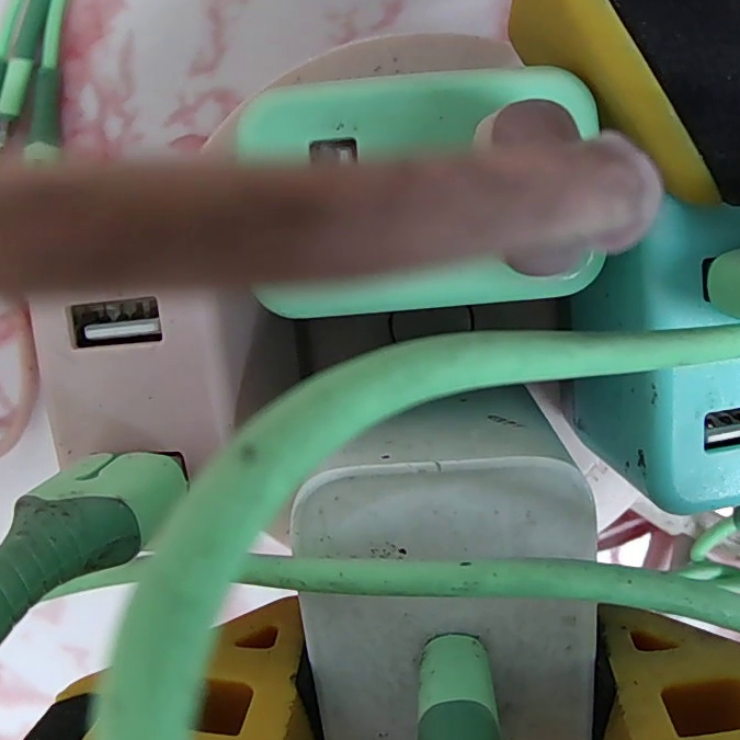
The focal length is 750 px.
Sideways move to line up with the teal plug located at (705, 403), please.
right 3.5 centimetres
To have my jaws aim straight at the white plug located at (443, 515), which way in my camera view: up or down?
up
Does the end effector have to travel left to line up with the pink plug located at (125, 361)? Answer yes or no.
yes
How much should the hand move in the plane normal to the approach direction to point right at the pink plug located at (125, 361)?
left 3.4 centimetres, up 3.5 centimetres
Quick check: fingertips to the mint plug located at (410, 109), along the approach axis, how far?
about 1.7 centimetres
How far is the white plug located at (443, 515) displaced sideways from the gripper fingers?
right 0.4 centimetres
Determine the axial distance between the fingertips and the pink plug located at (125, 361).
about 0.8 centimetres
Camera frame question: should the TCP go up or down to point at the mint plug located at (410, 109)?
up
